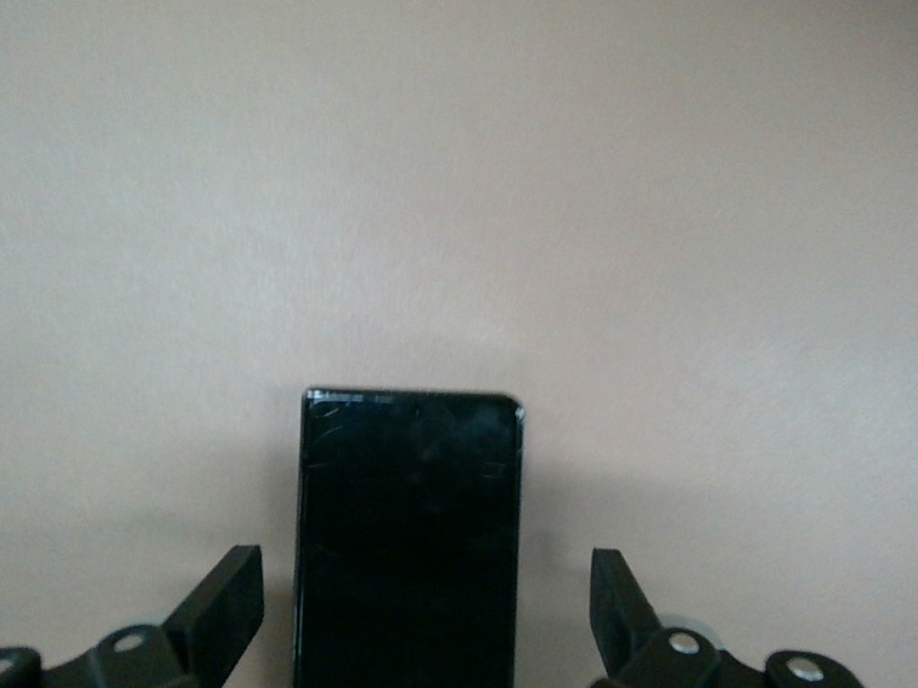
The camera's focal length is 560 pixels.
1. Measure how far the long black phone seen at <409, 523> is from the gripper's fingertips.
1.3 centimetres
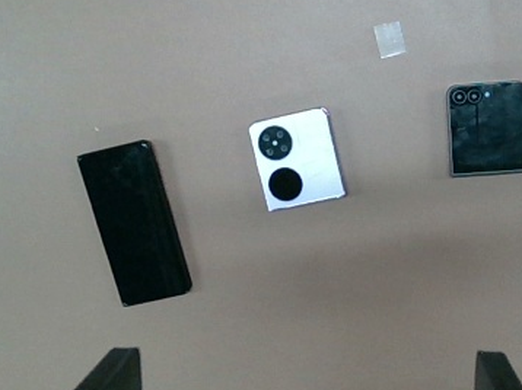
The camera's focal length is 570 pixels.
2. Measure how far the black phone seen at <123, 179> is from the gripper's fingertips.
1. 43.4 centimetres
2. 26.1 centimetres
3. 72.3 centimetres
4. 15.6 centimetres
1
